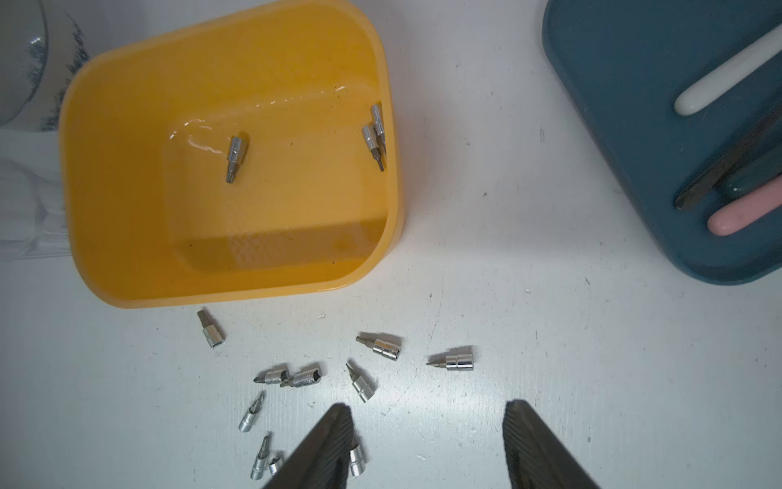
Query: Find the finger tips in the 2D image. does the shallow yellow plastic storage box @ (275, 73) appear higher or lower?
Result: In the 2D image, the shallow yellow plastic storage box @ (275, 73) appears higher than the finger tips.
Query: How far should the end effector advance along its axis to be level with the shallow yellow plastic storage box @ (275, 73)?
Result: About 18.3 centimeters.
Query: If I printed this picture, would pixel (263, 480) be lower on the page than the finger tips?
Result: Yes.
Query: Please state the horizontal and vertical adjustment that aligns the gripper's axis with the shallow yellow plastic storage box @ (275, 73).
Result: Go 10.4 centimeters to the left and 10.8 centimeters up.
